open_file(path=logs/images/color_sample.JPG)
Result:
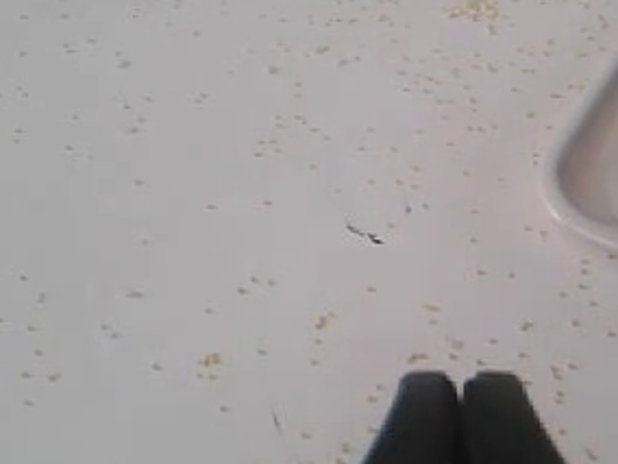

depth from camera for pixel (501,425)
0.101 meters from the camera.
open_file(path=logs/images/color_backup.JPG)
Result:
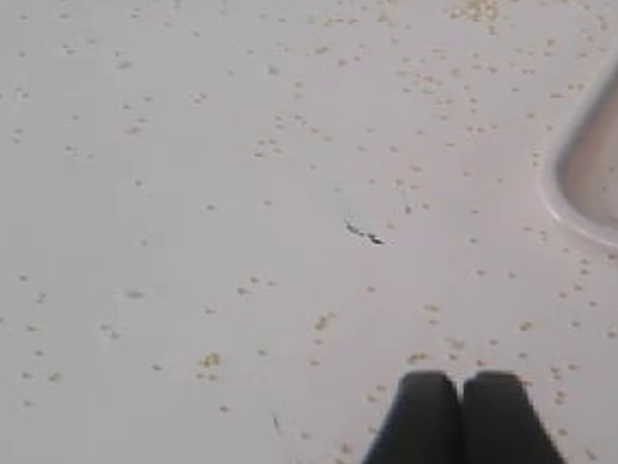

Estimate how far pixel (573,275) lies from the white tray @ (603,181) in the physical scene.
Looks like 0.040 meters.
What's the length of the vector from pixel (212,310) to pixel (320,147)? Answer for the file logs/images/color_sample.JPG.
That's roughly 0.074 meters.
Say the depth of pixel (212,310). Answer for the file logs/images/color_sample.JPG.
It's about 0.317 meters away.
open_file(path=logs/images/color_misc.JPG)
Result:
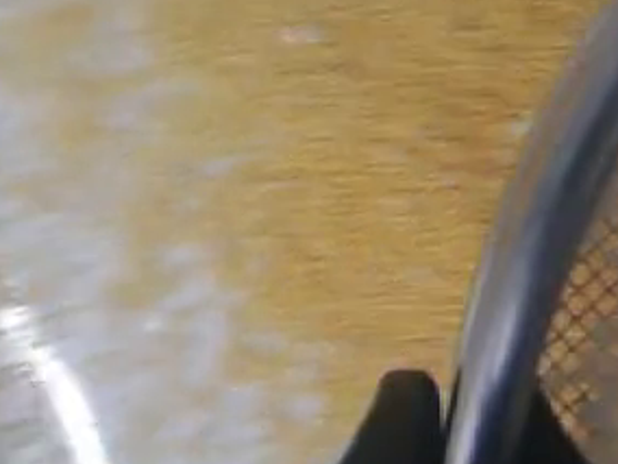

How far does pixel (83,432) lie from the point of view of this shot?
Estimated at 0.211 meters.
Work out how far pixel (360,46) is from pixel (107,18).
I get 0.047 meters.
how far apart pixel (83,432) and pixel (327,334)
roughly 0.049 meters
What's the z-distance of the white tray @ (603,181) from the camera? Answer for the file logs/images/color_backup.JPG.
About 0.329 meters.
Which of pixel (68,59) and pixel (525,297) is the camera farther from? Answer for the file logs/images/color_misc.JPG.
Pixel (68,59) is farther.
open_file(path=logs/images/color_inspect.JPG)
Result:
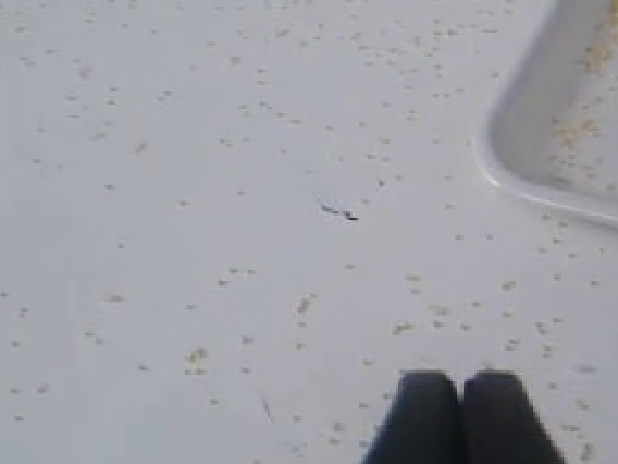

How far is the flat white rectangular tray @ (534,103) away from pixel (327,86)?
The distance is about 0.074 meters.
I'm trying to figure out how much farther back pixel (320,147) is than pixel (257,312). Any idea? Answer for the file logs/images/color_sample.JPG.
Pixel (320,147) sits 0.047 meters further back.
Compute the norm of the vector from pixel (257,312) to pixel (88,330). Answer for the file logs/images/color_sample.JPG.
About 0.048 meters, straight-line.
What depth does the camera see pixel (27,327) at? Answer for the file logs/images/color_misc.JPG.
Pixel (27,327) sits about 0.209 meters away.
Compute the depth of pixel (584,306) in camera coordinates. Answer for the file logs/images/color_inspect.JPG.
Its depth is about 0.283 meters.
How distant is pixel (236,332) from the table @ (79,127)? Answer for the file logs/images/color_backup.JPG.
Somewhere around 0.115 meters.
